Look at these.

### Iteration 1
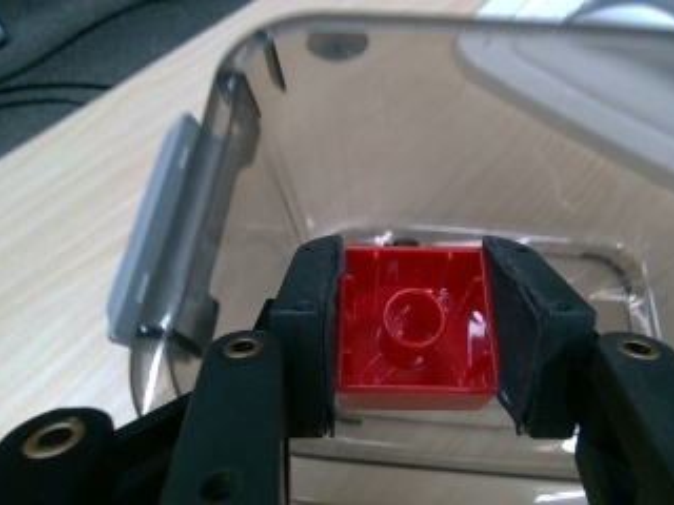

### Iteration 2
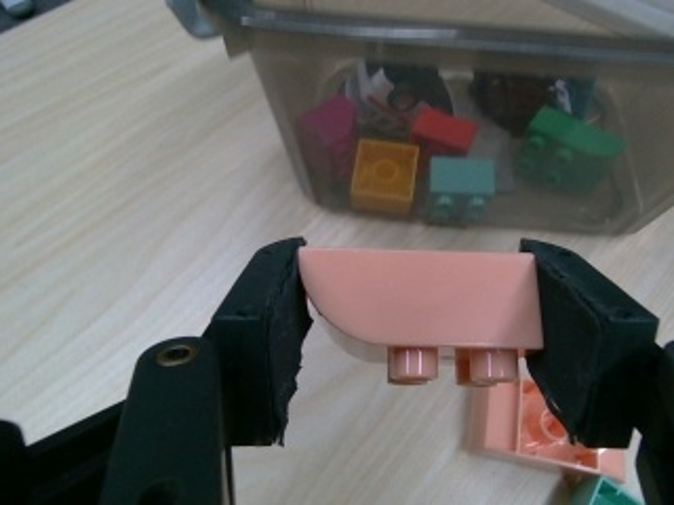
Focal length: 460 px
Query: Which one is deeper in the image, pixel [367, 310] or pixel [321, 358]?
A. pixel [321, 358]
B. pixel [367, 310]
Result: A
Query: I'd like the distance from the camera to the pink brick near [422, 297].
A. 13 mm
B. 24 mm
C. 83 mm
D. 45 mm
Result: C
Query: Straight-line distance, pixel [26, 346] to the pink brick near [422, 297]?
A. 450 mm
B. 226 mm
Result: B
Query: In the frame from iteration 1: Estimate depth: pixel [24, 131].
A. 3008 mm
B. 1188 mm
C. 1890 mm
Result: B
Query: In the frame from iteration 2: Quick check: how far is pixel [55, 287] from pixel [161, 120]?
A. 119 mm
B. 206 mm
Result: A
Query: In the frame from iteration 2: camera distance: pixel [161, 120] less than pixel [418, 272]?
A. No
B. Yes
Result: A
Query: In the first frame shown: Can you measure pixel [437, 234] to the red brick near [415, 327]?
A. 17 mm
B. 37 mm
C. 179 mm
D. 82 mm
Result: C
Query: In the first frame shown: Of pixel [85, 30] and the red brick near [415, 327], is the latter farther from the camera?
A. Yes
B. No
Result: B
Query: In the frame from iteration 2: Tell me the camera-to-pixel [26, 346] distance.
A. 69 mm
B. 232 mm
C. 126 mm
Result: B
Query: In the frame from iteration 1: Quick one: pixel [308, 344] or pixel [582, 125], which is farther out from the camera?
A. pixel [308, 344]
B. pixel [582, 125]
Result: B
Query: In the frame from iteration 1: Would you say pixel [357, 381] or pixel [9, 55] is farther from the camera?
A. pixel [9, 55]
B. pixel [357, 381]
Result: A
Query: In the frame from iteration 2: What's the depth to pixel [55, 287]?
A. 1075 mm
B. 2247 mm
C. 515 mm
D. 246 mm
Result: D
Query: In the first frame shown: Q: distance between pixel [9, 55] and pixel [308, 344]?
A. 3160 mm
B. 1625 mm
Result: B
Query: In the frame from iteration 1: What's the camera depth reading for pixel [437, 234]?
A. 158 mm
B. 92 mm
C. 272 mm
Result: C
